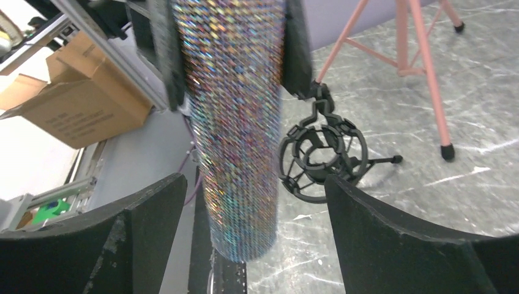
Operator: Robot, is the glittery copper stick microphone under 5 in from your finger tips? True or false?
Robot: True
